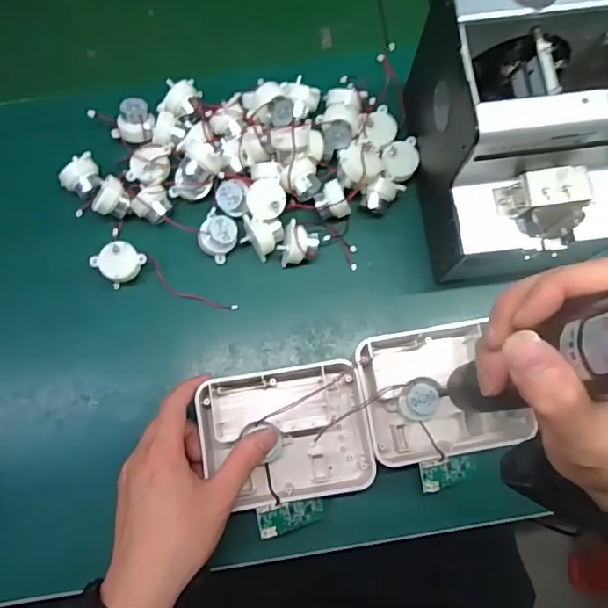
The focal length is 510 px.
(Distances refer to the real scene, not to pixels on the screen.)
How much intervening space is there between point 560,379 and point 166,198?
0.36 m

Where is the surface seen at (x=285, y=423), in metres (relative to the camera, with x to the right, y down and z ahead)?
(-0.016, 0.099, 0.418)

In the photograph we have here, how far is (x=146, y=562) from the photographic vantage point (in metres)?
0.32

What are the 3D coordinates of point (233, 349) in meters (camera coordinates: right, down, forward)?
(-0.062, 0.040, 0.445)

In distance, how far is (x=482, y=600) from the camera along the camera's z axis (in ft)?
1.51

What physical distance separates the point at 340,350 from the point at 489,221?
0.16 metres

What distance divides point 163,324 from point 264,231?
0.12m

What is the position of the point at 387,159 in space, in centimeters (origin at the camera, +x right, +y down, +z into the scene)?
(7.2, -12.5, 45.1)

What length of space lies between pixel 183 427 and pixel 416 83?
336mm

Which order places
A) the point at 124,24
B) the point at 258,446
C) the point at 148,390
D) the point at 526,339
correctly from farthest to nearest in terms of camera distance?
the point at 124,24, the point at 148,390, the point at 258,446, the point at 526,339

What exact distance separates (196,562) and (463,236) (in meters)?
0.29

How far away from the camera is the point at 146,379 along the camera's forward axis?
443mm

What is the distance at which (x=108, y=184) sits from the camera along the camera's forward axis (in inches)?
17.22

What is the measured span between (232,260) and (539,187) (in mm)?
250

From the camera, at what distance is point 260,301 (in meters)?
0.45

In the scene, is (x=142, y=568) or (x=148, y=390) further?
(x=148, y=390)

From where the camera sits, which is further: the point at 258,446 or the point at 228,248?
the point at 228,248

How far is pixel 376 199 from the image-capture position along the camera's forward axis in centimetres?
44.5

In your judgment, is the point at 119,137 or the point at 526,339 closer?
the point at 526,339

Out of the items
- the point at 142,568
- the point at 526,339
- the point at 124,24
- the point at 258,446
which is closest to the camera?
the point at 526,339

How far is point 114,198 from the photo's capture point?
1.435 feet

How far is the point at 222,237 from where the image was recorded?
433 mm

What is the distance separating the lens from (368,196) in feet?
1.46
